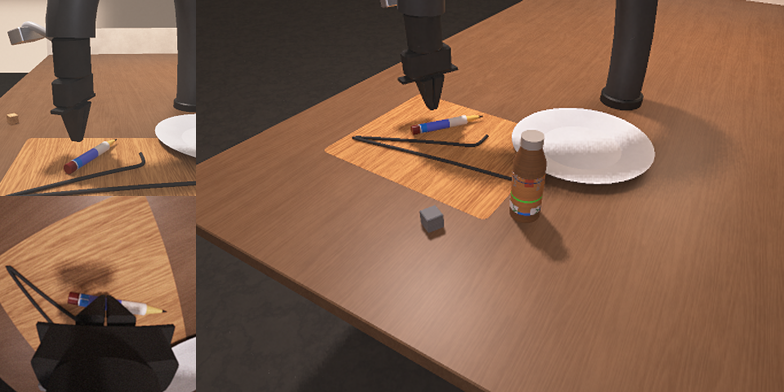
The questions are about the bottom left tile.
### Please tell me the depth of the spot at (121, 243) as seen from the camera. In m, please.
0.187 metres

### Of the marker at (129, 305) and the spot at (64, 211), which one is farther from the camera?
the marker at (129, 305)

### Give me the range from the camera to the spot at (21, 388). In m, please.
0.357 metres

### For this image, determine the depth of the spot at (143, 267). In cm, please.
20.0 centimetres

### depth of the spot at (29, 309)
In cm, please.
23.5 centimetres

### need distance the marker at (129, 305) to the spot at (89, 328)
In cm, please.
11.5 centimetres

